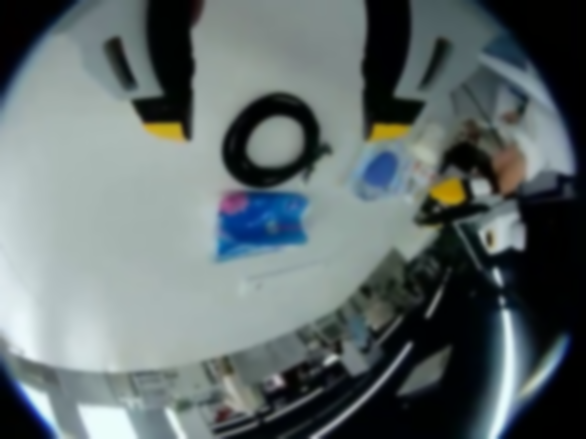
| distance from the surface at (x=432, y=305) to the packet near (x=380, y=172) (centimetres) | 549.1 |
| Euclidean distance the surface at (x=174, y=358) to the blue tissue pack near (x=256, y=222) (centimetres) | 65.5 |
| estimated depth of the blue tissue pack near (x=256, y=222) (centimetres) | 25.1 |
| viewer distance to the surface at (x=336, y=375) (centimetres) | 266.1 |
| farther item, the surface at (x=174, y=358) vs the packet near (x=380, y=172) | surface at (x=174, y=358) |
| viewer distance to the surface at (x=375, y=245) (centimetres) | 64.1 |
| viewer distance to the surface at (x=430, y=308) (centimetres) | 363.0 |
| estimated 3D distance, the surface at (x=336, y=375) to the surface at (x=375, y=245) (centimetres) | 343.0 |
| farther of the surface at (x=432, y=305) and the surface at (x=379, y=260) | surface at (x=432, y=305) |
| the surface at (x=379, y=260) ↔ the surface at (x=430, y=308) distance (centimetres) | 488.6 |
